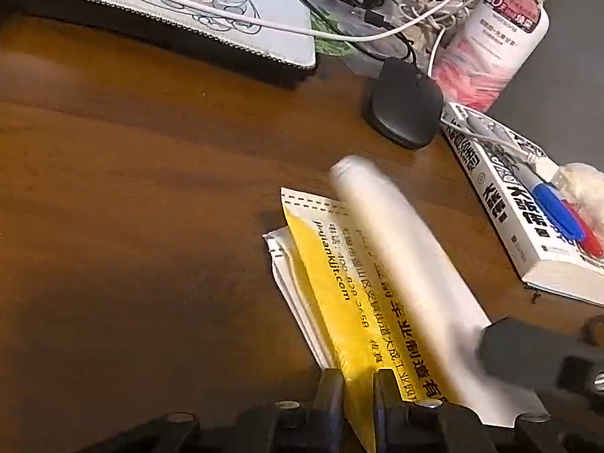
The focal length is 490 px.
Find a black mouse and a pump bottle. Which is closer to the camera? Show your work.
Black mouse: at (405, 104), depth ≈ 35.4 cm
Pump bottle: at (501, 38), depth ≈ 41.9 cm
Depths: 35.4 < 41.9
Answer: black mouse
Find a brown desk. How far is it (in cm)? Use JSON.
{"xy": [98, 217], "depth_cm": 16.9}
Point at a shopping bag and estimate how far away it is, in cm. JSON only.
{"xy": [429, 297], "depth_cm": 16.8}
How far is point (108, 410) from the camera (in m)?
0.126
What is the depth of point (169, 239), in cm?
18.2
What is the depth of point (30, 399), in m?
0.114
